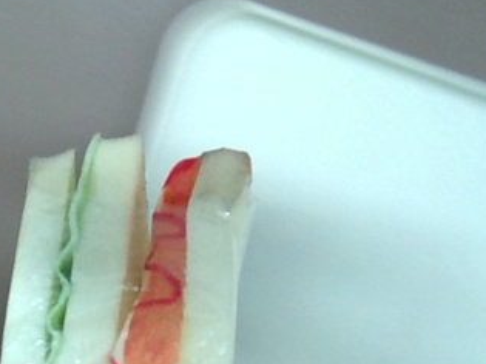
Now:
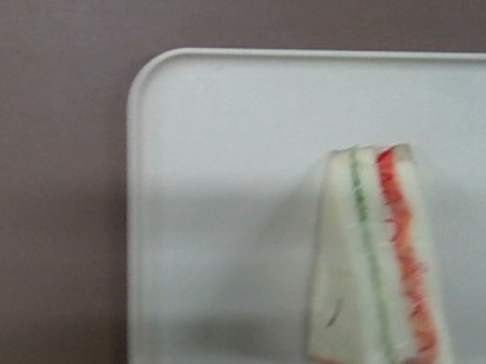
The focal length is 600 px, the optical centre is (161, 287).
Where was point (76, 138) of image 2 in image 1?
[94, 65]
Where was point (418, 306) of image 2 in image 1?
moved
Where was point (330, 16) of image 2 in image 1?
[417, 19]
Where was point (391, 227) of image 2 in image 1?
moved
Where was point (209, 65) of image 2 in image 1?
[268, 30]
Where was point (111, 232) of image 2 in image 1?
hidden
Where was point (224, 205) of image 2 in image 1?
hidden
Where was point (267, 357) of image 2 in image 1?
out of view
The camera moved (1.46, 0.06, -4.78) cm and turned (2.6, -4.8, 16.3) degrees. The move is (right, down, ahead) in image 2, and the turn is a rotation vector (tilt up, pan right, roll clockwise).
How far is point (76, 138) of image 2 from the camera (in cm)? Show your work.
In image 1: (94, 65)
Lens distortion: small
With the camera's turn undone = (94, 65) rotated by (-2.6, 4.8, -16.3) degrees = (90, 117)
Shift in y = 117 - 138 = -21 px
Pixels from centre = 117 - 287 = -170 px
Depth = (focal length * move down - pixels from centre * move ahead) / shift = (600 * 0.06 - (-170) * (-4.78)) / (-21) = (36 - 812.6) / (-21) = -776.6 / (-21) = 37.0 cm
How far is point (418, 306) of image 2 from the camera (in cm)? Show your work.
In image 1: it moved, so can't triangulate
Depth ~ 30.4 cm
